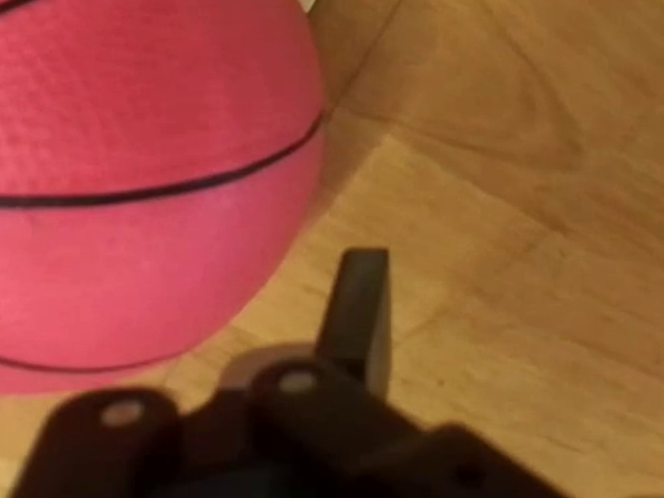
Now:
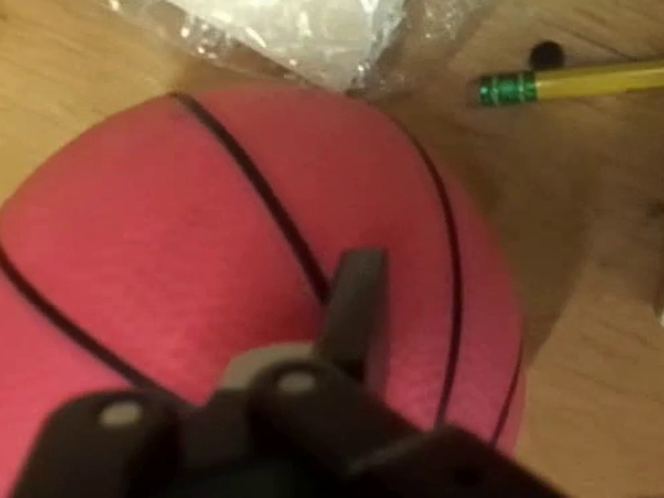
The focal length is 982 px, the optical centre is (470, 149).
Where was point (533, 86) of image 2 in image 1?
out of view
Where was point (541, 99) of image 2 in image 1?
out of view
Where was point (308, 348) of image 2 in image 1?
on the gripper
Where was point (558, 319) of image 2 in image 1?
out of view
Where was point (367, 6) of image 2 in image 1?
out of view
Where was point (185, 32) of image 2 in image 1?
out of view
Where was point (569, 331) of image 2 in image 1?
out of view
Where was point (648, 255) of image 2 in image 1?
out of view
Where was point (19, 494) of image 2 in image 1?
on the gripper
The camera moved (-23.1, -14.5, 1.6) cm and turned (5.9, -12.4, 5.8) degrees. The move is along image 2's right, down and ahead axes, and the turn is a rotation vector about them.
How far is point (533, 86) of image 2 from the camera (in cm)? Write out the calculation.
In image 1: out of view, so can't triangulate
Estimated depth: about 24.7 cm
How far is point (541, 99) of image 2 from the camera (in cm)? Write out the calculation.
In image 1: out of view, so can't triangulate
Estimated depth: about 24.9 cm
